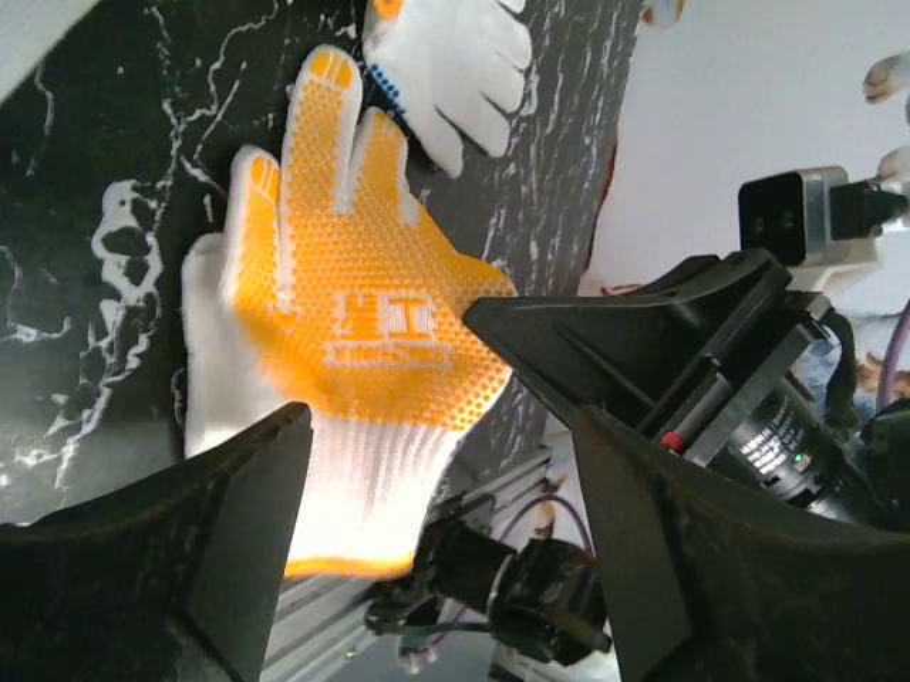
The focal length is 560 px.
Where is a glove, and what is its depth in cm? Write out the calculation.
Pixel: (343, 297)
Edge pixels: (191, 250), (491, 406)
Apparent span = √((491 - 191)² + (406 - 250)²) = 338 px
True span ≈ 13.3 cm
Depth = focal length × true span / apparent span = 560 × 13.3 / 338 = 22.0 cm
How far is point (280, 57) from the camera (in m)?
0.230
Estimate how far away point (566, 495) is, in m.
0.760
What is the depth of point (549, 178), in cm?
51.7
